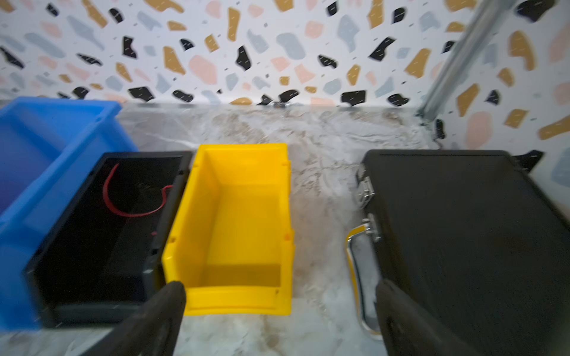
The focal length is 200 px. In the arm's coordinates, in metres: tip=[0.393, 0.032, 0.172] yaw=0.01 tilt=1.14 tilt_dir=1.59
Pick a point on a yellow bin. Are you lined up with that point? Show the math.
Yellow bin: pixel (240, 148)
Spot straight below the gripper: (285, 324)
Gap right in the image ~ -0.057 m
Gap up in the image ~ 0.174 m
Image right, in the arm's axes = (cos(yaw), sin(yaw)) = (cos(0.01), sin(0.01)) = (1.000, 0.010)
Image up, in the arm's axes = (-sin(yaw), cos(yaw)) = (-0.010, 1.000)
Move = gap right * image right + gap up * image up = -0.057 * (1.000, 0.010) + 0.174 * (-0.010, 1.000) = (-0.059, 0.173) m
New position = tip + move = (0.393, 0.032) + (-0.059, 0.173) = (0.334, 0.205) m
Distance to move = sqrt((-0.059)**2 + 0.173**2) = 0.183 m
Lined up (within 0.02 m)? 0.183 >= 0.02, so no
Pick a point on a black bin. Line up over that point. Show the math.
Black bin: pixel (94, 174)
Spot straight below the gripper: (285, 324)
Gap right in the image ~ -0.233 m
Gap up in the image ~ 0.134 m
Image right, in the arm's axes = (cos(yaw), sin(yaw)) = (cos(0.01), sin(0.01)) = (1.000, 0.010)
Image up, in the arm's axes = (-sin(yaw), cos(yaw)) = (-0.010, 1.000)
Move = gap right * image right + gap up * image up = -0.233 * (1.000, 0.010) + 0.134 * (-0.010, 1.000) = (-0.234, 0.132) m
New position = tip + move = (0.393, 0.032) + (-0.234, 0.132) = (0.159, 0.164) m
Distance to move = sqrt((-0.234)**2 + 0.132**2) = 0.269 m
Already lined up (within 0.02 m)? 0.269 >= 0.02, so no
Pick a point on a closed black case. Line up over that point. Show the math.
Closed black case: pixel (462, 215)
Spot straight below the gripper: (285, 324)
Gap right in the image ~ 0.199 m
Gap up in the image ~ 0.088 m
Image right, in the arm's axes = (cos(yaw), sin(yaw)) = (cos(0.01), sin(0.01)) = (1.000, 0.010)
Image up, in the arm's axes = (-sin(yaw), cos(yaw)) = (-0.010, 1.000)
Move = gap right * image right + gap up * image up = 0.199 * (1.000, 0.010) + 0.088 * (-0.010, 1.000) = (0.198, 0.090) m
New position = tip + move = (0.393, 0.032) + (0.198, 0.090) = (0.591, 0.122) m
Distance to move = sqrt(0.198**2 + 0.090**2) = 0.217 m
Already lined up (within 0.02 m)? 0.217 >= 0.02, so no
